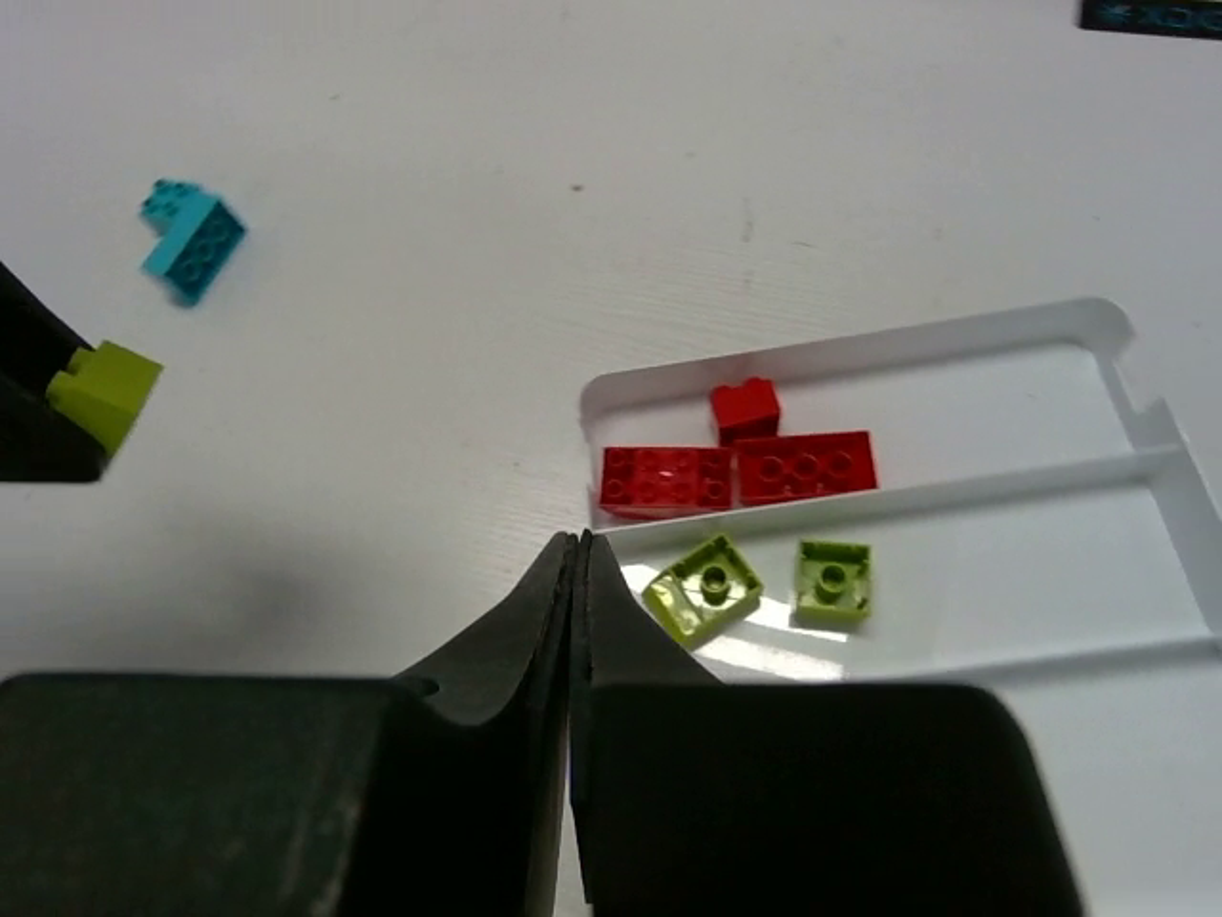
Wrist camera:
> For a two-finger grasp, how wide is the cyan lego at <201, 230>?
(a) 0.137 m
(b) 0.066 m
(c) 0.286 m
(d) 0.598 m
b
> Let me know the depth of the cyan lego at <201, 230>.
(a) 0.907 m
(b) 0.240 m
(c) 0.467 m
c
> I'd like the distance from the camera to the green lego at <707, 591>.
(a) 0.179 m
(b) 0.614 m
(c) 0.332 m
c
